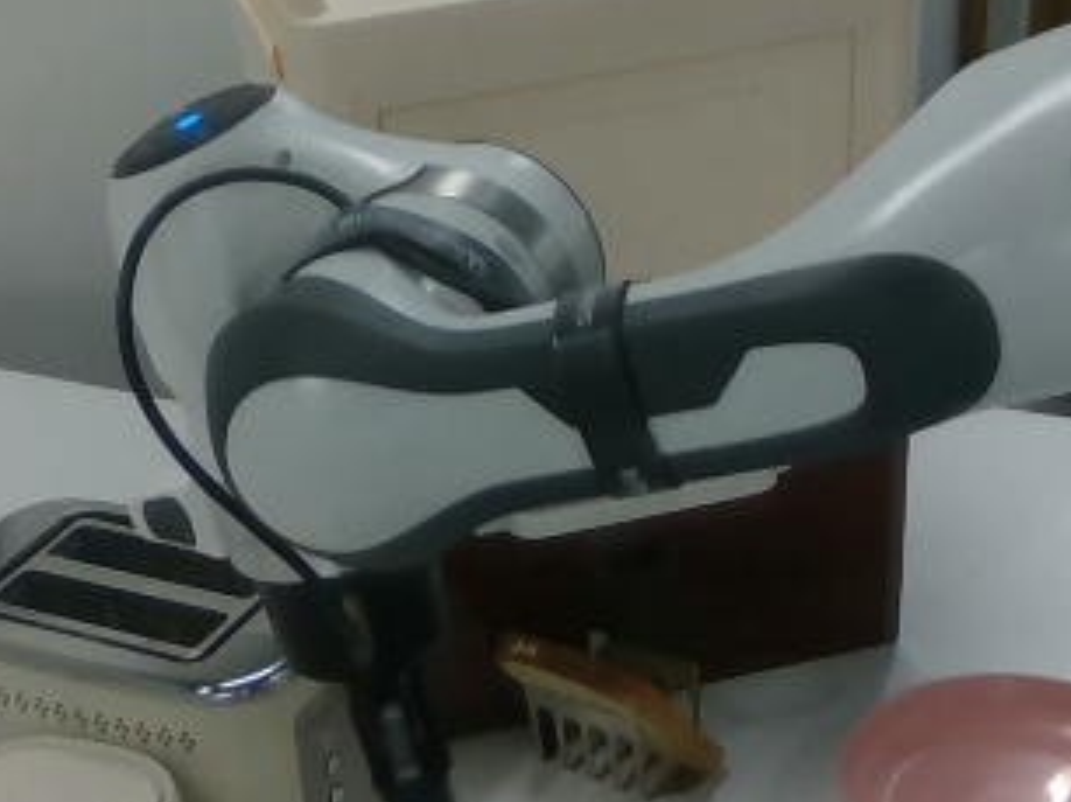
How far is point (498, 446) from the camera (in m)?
0.67
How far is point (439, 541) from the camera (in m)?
0.70
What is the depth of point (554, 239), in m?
0.75
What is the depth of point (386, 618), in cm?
85.6
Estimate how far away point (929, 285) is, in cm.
60.9
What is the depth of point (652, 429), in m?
0.65
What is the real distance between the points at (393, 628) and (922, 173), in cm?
31.4
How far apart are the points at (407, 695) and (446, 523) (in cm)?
19.3
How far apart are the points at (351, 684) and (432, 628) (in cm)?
4.0
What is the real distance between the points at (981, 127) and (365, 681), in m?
0.35
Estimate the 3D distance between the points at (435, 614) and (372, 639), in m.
0.03
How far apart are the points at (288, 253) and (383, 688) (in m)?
0.19
